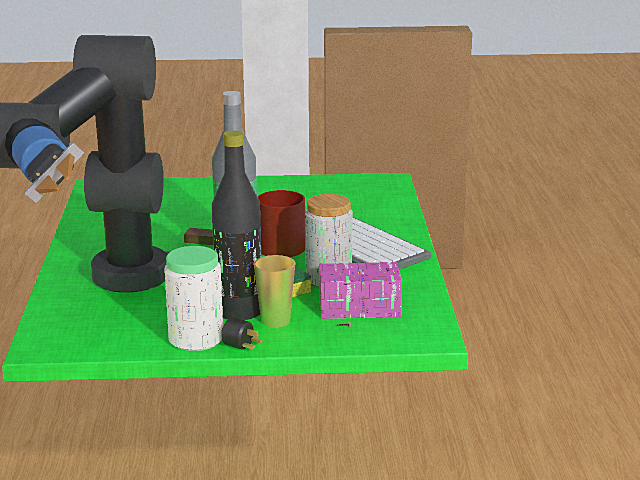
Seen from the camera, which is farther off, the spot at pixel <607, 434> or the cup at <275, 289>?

spot at pixel <607, 434>

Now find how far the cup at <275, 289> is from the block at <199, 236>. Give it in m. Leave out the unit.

0.38

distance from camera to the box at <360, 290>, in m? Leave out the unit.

1.98

